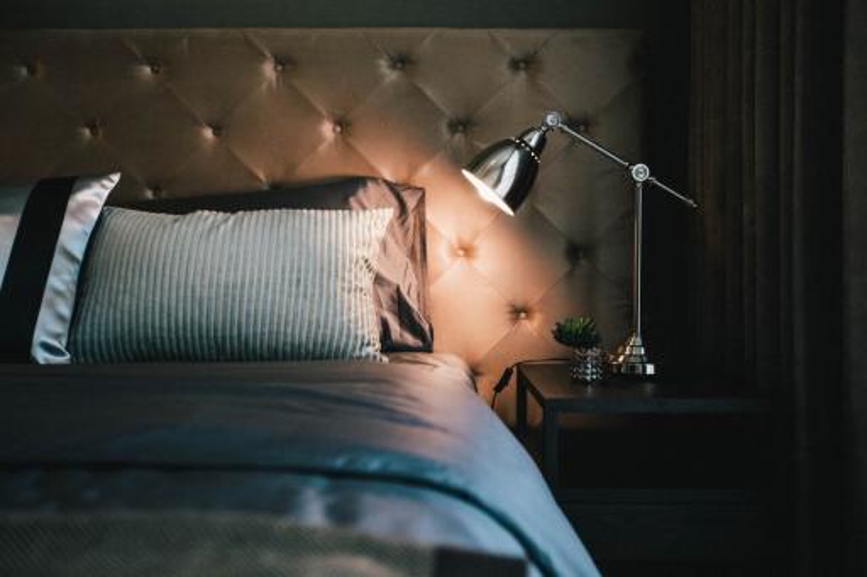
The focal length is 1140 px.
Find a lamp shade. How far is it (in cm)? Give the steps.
Location: (507, 170)
Edge pixels: (483, 197), (542, 129)
Size in pixels = sqrt((542 - 483)^2 + (197 - 129)^2) = 90 px
Actual size ≈ 16.7 cm
Distance = focal length * actual size / size in pixels = 1140 * 16.7 / 90 = 211.5 cm
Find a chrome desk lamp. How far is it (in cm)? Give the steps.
Location: (515, 183)
Edge pixels: (512, 139), (654, 373)
Size in pixels = sqrt((654 - 512)^2 + (373 - 139)^2) = 274 px
Actual size ≈ 50.6 cm
Distance = focal length * actual size / size in pixels = 1140 * 50.6 / 274 = 210.5 cm
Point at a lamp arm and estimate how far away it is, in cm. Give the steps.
Location: (612, 156)
Edge pixels: (546, 117), (696, 207)
Size in pixels = sqrt((696 - 546)^2 + (207 - 117)^2) = 175 px
Actual size ≈ 32.1 cm
Distance = focal length * actual size / size in pixels = 1140 * 32.1 / 175 = 209.1 cm
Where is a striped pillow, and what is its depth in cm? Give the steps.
Location: (229, 286)
Edge pixels: (80, 296), (371, 280)
Size in pixels = sqrt((371 - 80)^2 + (296 - 280)^2) = 291 px
Actual size ≈ 50.1 cm
Distance = focal length * actual size / size in pixels = 1140 * 50.1 / 291 = 196.3 cm
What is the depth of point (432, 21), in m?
2.458
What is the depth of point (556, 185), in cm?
239.4
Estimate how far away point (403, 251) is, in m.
2.274
